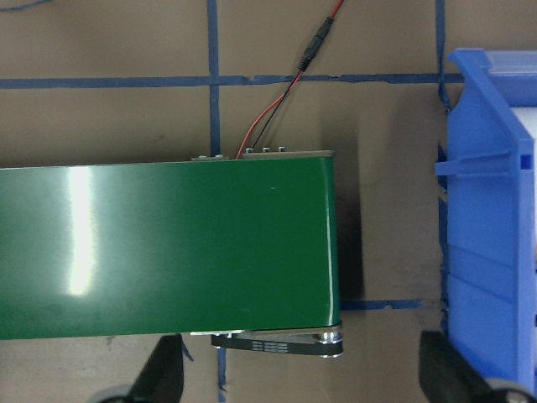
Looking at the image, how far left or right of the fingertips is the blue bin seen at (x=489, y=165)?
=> 6.5 inches to the right.
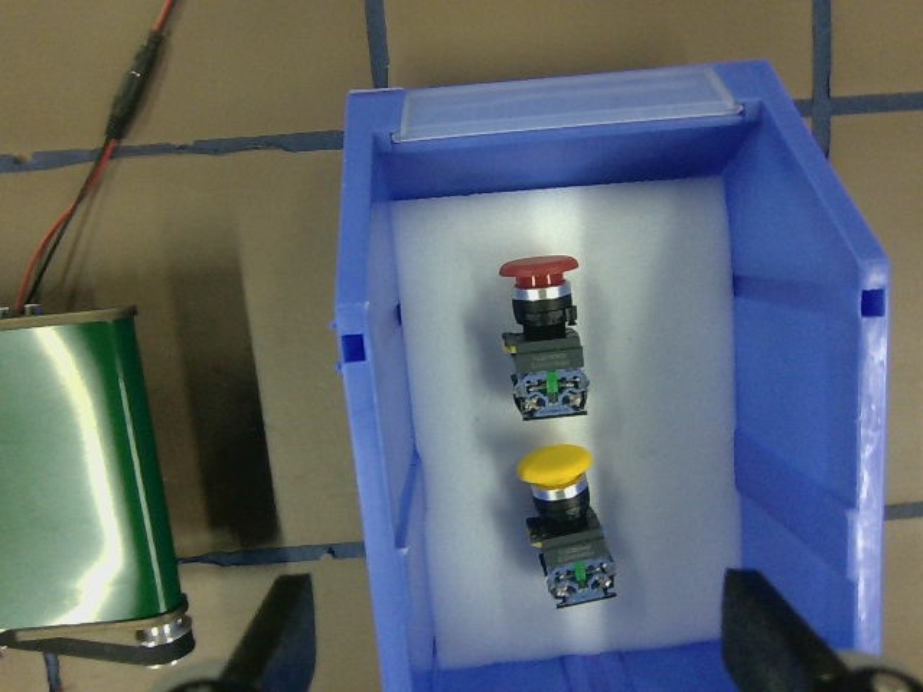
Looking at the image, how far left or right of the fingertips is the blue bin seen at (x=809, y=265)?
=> 5.2 inches to the right.
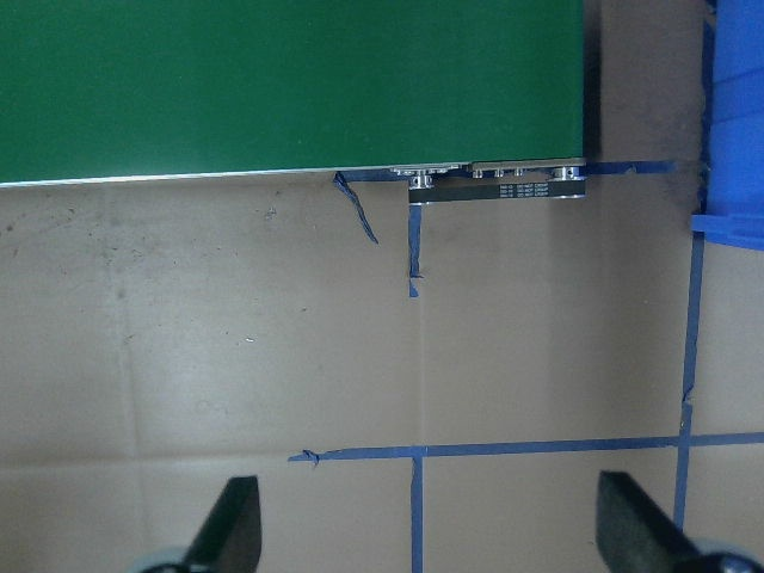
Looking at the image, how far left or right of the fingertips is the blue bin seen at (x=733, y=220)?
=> 9.6 inches to the right.
